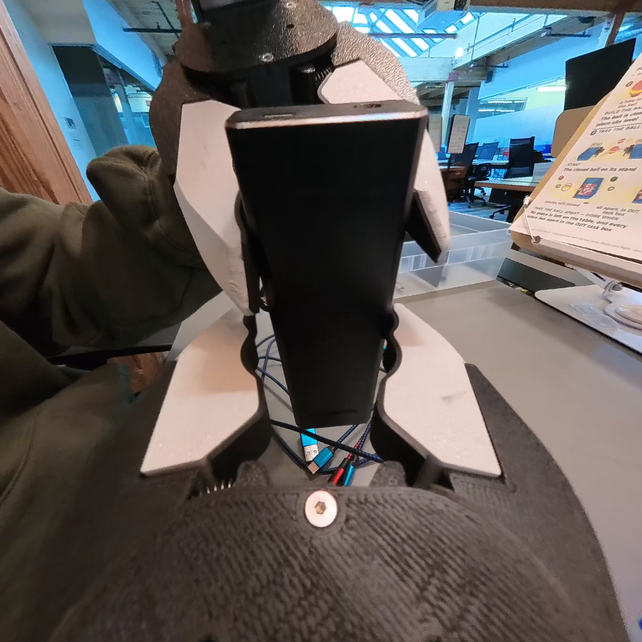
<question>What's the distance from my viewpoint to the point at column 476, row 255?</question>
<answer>Around 0.47 m.</answer>
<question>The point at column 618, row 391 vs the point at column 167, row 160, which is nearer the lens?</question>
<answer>It's the point at column 167, row 160.</answer>
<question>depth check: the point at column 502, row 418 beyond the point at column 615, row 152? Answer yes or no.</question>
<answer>no</answer>
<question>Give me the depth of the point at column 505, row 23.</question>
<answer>About 4.86 m from the camera.</answer>
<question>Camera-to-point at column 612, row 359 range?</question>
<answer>0.32 m.</answer>
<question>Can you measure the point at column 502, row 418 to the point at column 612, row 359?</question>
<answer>Approximately 0.38 m.</answer>
